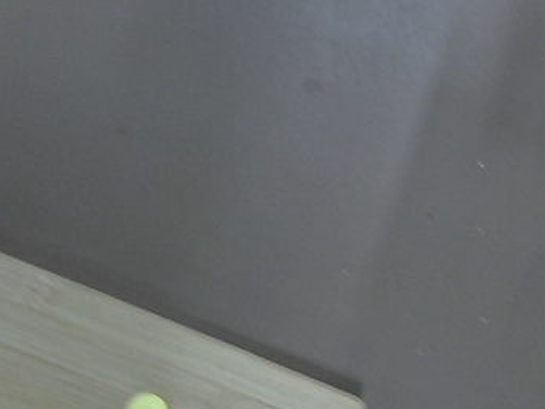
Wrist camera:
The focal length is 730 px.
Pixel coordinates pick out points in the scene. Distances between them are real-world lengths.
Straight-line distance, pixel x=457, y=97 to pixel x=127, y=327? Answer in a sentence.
The distance from pixel x=457, y=97 to pixel x=127, y=327 is 0.229 m.
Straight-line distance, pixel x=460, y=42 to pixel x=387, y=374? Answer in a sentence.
The distance from pixel x=460, y=42 to pixel x=387, y=374 is 0.200 m.
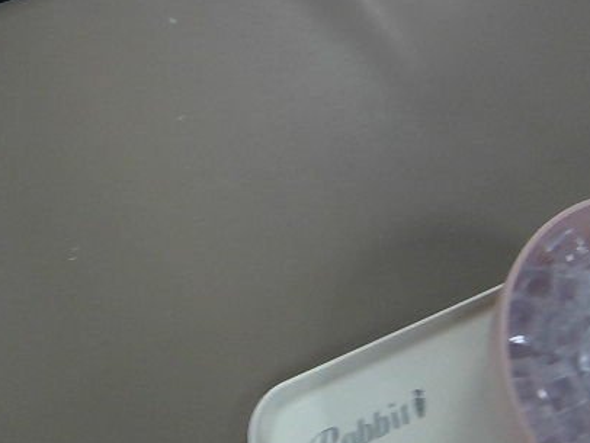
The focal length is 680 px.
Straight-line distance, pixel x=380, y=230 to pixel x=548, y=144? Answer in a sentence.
The distance from pixel x=380, y=230 to pixel x=548, y=144 is 0.160 m.
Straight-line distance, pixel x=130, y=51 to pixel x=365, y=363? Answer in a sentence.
The distance from pixel x=130, y=51 to pixel x=365, y=363 is 0.300 m.
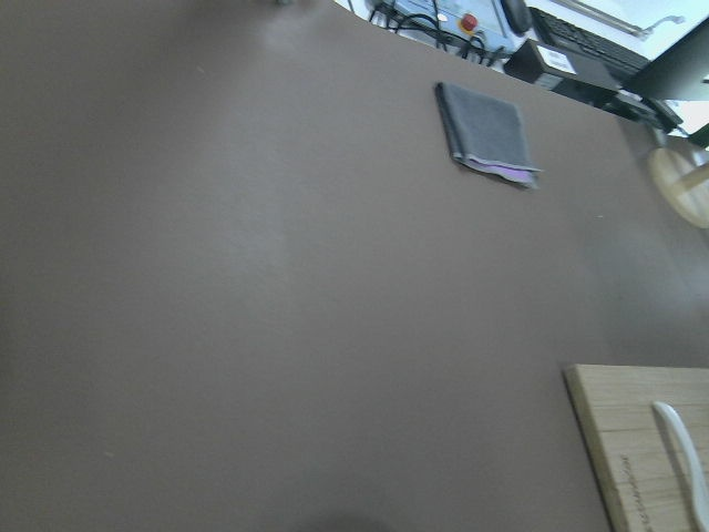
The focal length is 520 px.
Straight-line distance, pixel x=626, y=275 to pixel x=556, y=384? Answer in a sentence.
The distance from pixel x=626, y=275 to pixel x=556, y=384 is 0.258 m.
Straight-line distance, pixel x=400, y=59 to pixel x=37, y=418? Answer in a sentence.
The distance from pixel x=400, y=59 to pixel x=37, y=418 is 0.547 m.
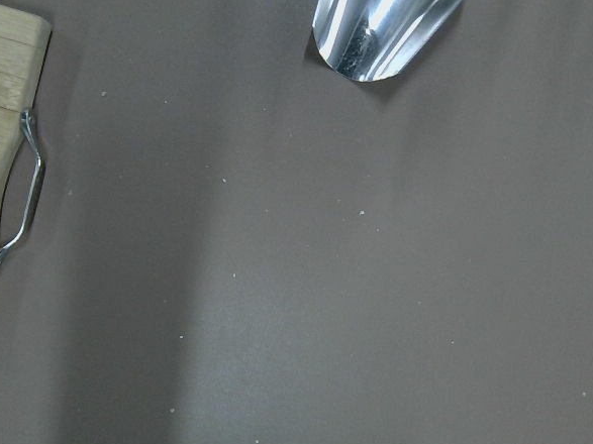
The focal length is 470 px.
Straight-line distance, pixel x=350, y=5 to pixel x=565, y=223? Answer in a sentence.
The distance from pixel x=350, y=5 to pixel x=565, y=223 is 0.224 m.
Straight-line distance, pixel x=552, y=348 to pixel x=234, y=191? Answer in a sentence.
The distance from pixel x=552, y=348 to pixel x=234, y=191 is 0.268 m.
